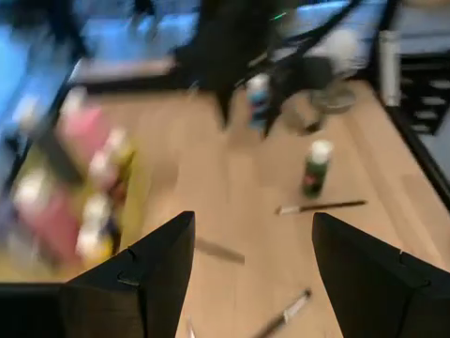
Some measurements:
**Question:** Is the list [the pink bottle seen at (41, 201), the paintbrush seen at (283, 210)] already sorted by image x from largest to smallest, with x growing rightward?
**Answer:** no

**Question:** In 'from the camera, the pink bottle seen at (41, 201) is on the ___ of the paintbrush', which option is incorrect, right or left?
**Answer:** right

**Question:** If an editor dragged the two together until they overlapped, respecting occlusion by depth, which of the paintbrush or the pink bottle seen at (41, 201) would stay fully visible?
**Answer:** the pink bottle

